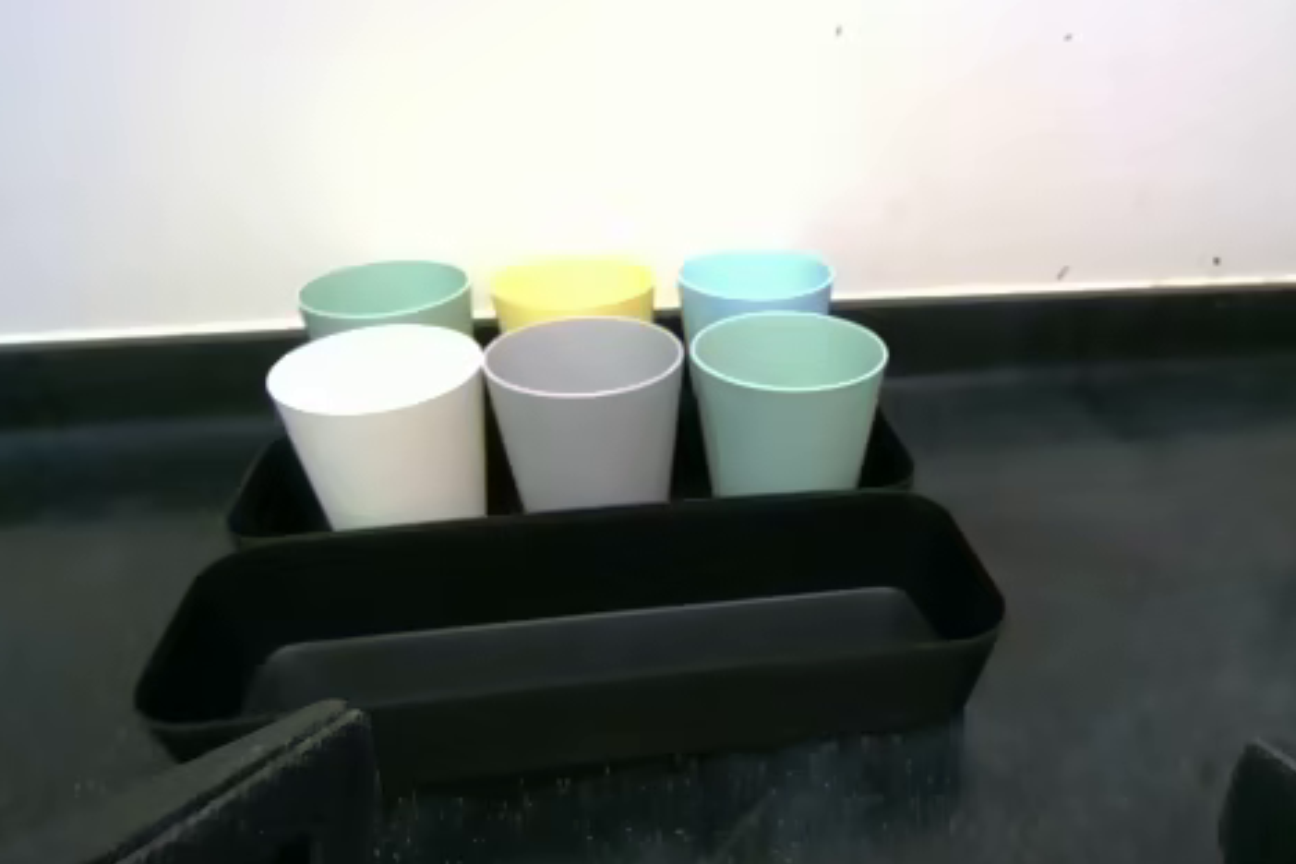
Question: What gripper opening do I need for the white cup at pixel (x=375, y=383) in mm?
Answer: 70 mm

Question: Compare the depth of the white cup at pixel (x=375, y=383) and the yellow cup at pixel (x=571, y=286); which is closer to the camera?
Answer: the white cup

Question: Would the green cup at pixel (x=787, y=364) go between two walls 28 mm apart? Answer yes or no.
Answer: no

